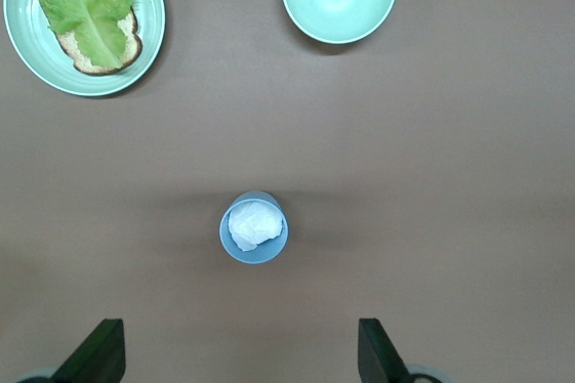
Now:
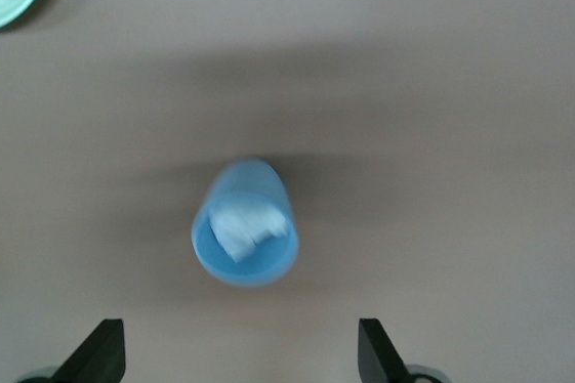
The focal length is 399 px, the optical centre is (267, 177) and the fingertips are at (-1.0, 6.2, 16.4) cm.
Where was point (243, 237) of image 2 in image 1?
[250, 234]
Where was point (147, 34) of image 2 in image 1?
[200, 103]
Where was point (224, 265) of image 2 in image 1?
[236, 249]
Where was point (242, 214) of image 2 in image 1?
[252, 214]
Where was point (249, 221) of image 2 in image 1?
[256, 219]
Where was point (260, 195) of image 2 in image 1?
[265, 204]
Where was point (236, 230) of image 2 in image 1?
[246, 226]
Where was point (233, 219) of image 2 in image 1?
[245, 217]
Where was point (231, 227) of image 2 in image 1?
[242, 226]
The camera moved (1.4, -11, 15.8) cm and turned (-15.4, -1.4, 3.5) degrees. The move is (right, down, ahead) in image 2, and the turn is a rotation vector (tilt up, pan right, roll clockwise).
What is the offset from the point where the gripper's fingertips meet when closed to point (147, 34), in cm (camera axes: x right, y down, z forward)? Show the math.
Match in image 1: (200, 103)
Lens distortion: small
With the camera's turn undone = (200, 103) rotated by (15.4, 1.4, -3.5) degrees = (196, -12)
Parallax in x = 196 − 147 = 49 px
Pixels from centre = 196 − 267 = -71 px
Depth = (focal length × move right − pixels from centre × move ahead) / parallax = (399 × 1.4 − (-71) × 15.8) / 49 = (558.6 − (-1121.8)) / 49 = 1680.4 / 49 = 34.3 cm
Right of the camera ≈ -10.5 cm
Down from the camera ≈ -12.4 cm
From the fingertips = (right, down, depth) − fingertips = (-10.5, -12.4, 34.3) − (-1.0, 6.2, 16.4) = (-9.5, -18.6, 17.9) cm
Between the fingers? no
